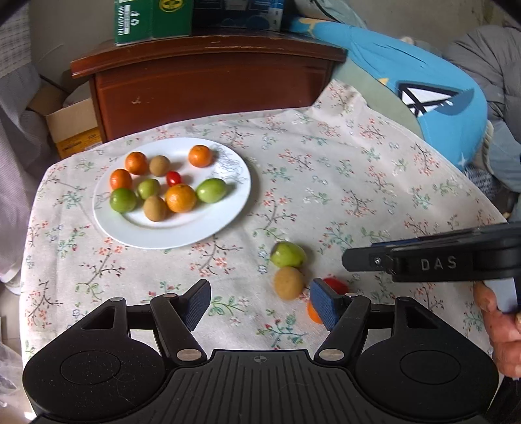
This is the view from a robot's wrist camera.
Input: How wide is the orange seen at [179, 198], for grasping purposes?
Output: 34 millimetres
